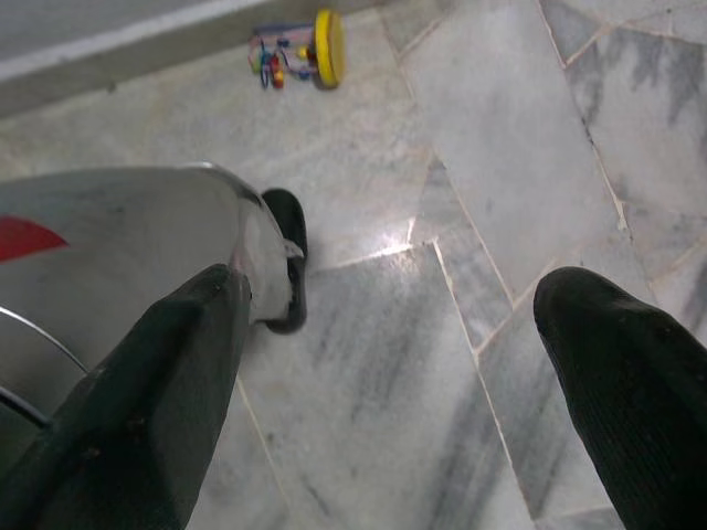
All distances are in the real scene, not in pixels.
As the crow flies, the spot at (622, 426) to the spot at (559, 435) is 655mm.
From the camera's viewpoint, the farther of the spot at (622, 426) and the spot at (551, 205) is the spot at (551, 205).
Along the camera's viewing axis, the spot at (267, 497) is 630mm out.
The spot at (646, 103) is at a depth of 616mm.
